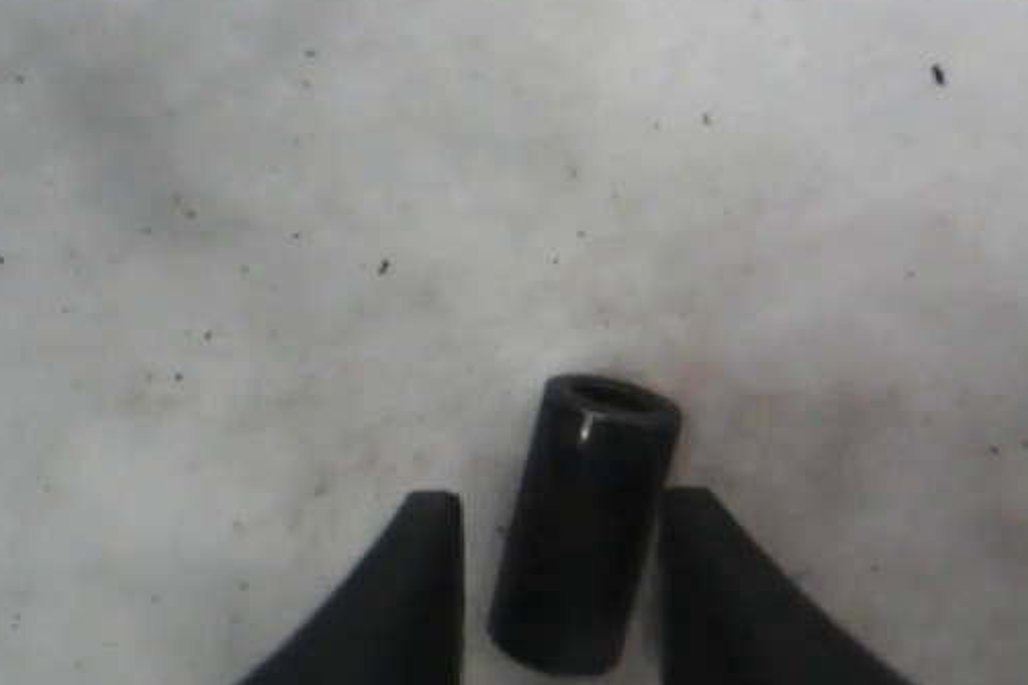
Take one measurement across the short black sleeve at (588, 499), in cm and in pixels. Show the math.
Actual span ~ 3.6 cm
Endpoints: (542, 672), (620, 382)
Span in pixels = sqrt((620 - 542)**2 + (672 - 382)**2) = 300 px
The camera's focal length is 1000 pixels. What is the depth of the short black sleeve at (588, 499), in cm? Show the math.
Distance = focal length * actual span / span in pixels = 1000 * 3.6 / 300 = 12.0 cm
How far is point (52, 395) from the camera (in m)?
0.14
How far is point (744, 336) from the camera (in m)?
0.13
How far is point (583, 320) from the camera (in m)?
0.13
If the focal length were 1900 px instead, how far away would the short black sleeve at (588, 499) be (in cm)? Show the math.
Distance = focal length * actual span / span in pixels = 1900 * 3.6 / 300 = 22.8 cm
